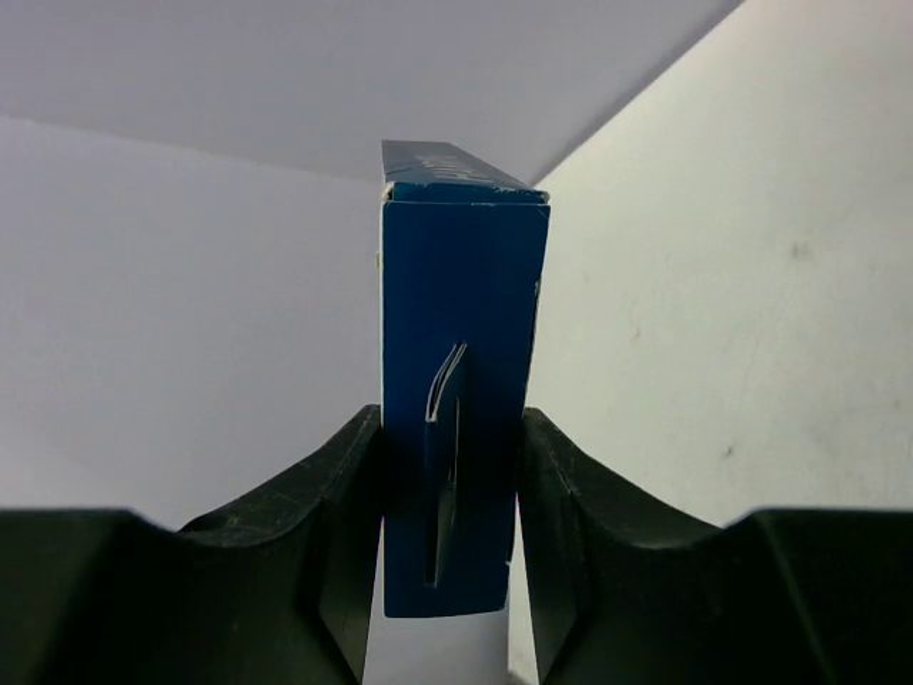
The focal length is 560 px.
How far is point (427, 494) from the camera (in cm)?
12.3
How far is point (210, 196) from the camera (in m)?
0.793
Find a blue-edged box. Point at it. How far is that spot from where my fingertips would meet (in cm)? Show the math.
Where the fingertips would meet: pixel (442, 411), depth: about 14.9 cm
Blue-edged box: pixel (464, 229), depth: about 11.1 cm
Ahead = object depth - fingertip depth = 11.1 - 14.9 = -3.8 cm
Right of the fingertips: about 0.5 cm
Down from the fingertips: about -4.1 cm
Distance = sqrt(ahead^2 + right^2 + down^2) = sqrt((-3.8)^2 + 0.5^2 + (-4.1)^2) = 5.6 cm
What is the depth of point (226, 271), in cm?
78.0
